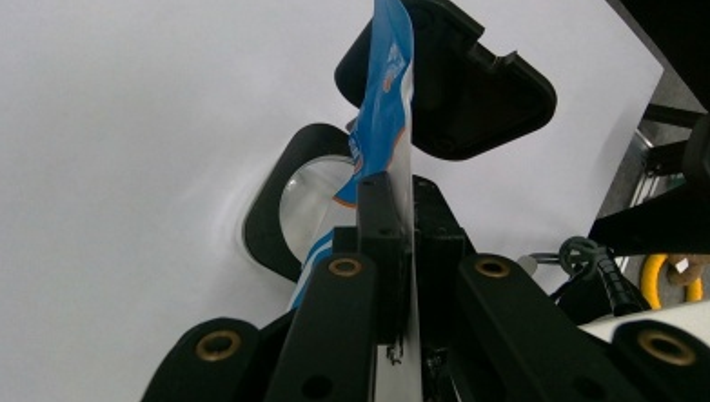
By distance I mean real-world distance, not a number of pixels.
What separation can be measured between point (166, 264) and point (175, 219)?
1.06 inches

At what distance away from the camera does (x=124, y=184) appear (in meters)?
0.23

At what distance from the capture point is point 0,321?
20.1 centimetres

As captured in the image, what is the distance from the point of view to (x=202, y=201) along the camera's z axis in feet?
0.79

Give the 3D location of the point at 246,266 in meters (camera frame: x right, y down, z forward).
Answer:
(-0.068, 0.041, 0.246)

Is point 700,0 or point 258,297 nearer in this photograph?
point 258,297

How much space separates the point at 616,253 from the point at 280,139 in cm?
45.7

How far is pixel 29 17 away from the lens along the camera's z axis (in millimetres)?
220

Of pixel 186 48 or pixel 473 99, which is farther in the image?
pixel 186 48

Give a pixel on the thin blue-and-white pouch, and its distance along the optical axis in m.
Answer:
[391, 82], 0.118 m

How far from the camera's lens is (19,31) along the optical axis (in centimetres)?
21.7

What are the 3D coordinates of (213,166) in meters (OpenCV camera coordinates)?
(-0.088, -0.022, 0.245)

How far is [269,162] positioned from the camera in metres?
0.26

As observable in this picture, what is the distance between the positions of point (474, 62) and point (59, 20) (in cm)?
23.6

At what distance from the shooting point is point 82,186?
0.720ft

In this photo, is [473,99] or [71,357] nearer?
[473,99]

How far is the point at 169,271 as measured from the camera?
0.23 meters

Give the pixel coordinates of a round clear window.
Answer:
[309, 201]

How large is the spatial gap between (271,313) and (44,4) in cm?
22.3
